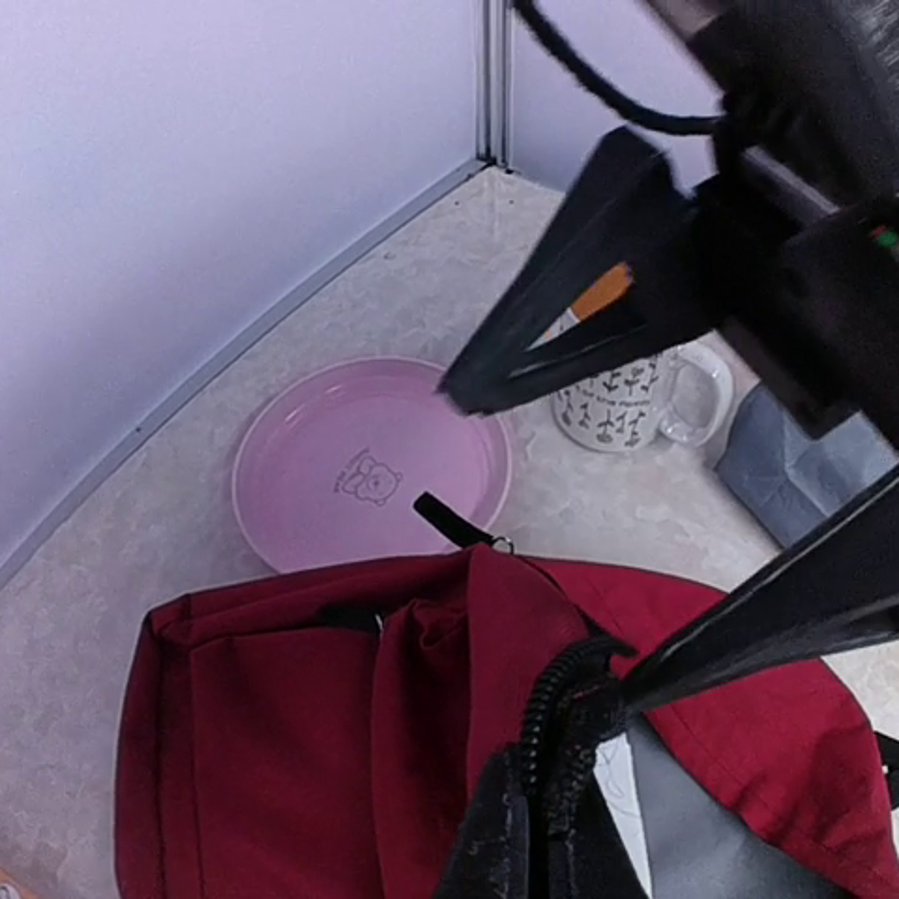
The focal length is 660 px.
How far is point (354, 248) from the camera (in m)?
0.649
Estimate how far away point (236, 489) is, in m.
0.440
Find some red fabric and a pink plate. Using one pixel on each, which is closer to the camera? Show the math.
Red fabric: pixel (302, 759), depth ≈ 30.1 cm
Pink plate: pixel (336, 463), depth ≈ 47.6 cm
Depths: 30.1 < 47.6
Closer to the camera: red fabric
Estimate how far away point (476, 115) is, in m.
0.734
